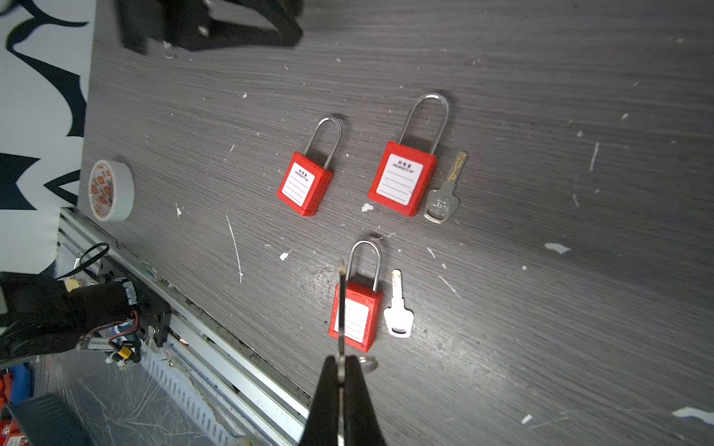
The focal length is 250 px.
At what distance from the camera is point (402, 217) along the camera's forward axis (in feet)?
0.69

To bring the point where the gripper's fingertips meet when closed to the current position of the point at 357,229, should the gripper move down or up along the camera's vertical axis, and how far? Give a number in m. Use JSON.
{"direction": "up", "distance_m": 0.046}

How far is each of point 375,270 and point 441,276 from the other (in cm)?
5.5

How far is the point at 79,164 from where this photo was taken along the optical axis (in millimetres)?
521

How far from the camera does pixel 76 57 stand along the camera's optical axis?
0.47m

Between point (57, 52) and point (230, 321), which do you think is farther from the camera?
point (57, 52)

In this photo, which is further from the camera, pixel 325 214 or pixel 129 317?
pixel 129 317

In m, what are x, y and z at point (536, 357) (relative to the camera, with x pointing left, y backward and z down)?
(-0.135, -0.172, 0.086)

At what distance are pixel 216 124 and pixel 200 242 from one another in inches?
5.61

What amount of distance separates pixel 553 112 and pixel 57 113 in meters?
0.76

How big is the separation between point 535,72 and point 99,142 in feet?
2.07

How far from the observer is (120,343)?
0.36 m

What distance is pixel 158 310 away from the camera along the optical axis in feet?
1.17

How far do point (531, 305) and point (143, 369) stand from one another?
0.52 m

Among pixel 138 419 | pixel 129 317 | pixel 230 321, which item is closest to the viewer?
pixel 230 321

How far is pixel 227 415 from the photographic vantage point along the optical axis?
1.016ft

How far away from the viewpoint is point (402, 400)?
21.5cm

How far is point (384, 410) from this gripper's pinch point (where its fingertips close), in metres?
0.17

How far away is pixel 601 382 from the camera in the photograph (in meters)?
0.16

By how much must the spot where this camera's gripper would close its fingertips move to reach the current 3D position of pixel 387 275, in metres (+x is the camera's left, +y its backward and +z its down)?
(-0.041, -0.124, -0.009)

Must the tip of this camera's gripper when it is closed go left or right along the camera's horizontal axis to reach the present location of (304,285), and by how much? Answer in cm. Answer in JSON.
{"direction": "left", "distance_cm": 3.7}

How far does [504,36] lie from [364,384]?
22.5 cm

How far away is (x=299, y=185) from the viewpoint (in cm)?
23.4

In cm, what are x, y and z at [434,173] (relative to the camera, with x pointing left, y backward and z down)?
(-7.4, -19.9, -3.9)

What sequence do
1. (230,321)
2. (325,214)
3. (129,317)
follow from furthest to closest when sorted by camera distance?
(129,317) > (230,321) > (325,214)

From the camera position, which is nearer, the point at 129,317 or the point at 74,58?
the point at 129,317

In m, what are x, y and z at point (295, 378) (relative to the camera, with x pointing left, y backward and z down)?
(0.049, -0.266, 0.152)
